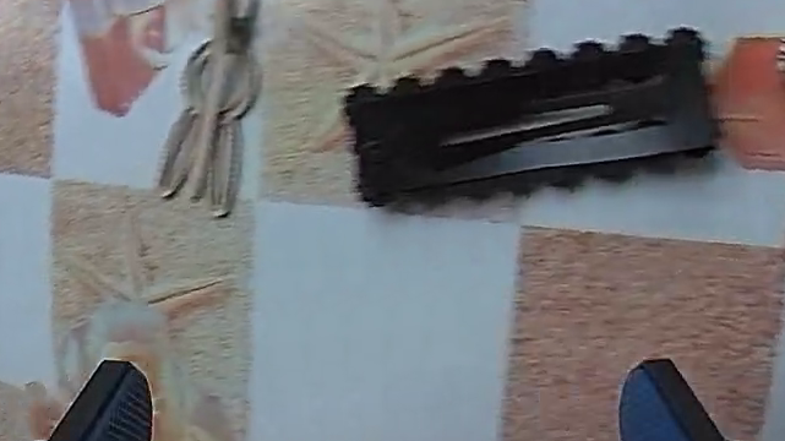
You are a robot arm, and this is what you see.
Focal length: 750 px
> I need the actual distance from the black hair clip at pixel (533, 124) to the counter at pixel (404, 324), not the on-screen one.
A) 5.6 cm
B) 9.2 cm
A) 5.6 cm
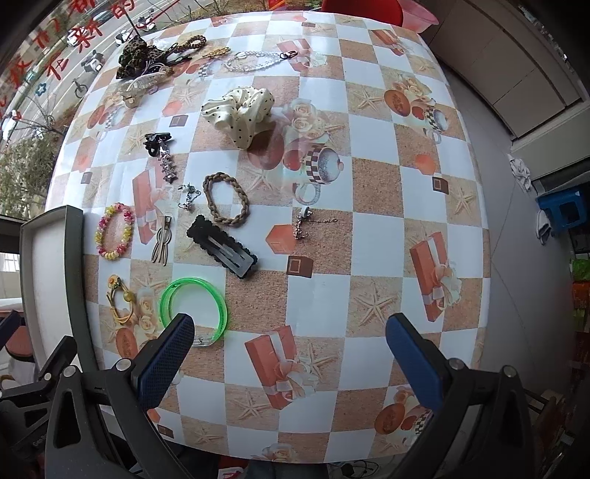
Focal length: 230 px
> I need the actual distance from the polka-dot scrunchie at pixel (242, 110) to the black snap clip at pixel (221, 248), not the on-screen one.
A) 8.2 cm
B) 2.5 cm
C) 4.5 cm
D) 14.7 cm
D) 14.7 cm
